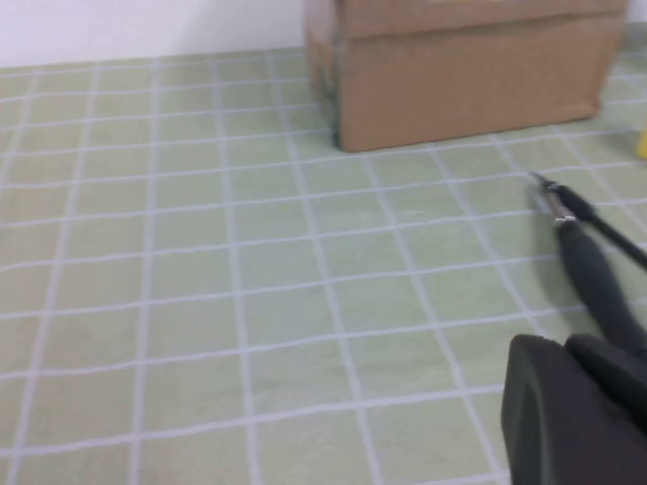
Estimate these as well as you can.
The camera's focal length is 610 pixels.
(1) Can you tell how far the spot at pixel (411,130) is from the camera (mm)? Digits only.
Solution: 428
(2) From where the camera sits, does the spot at pixel (80,327) lie nearer than the spot at pixel (474,91)? True or false?
Solution: true
(3) Between the spot at pixel (437,395) and the spot at pixel (451,180), which is further from where the shot was taken?
Solution: spot at pixel (451,180)
(4) distance from camera to the spot at pixel (105,291) (mm)? Digits only.
Solution: 334
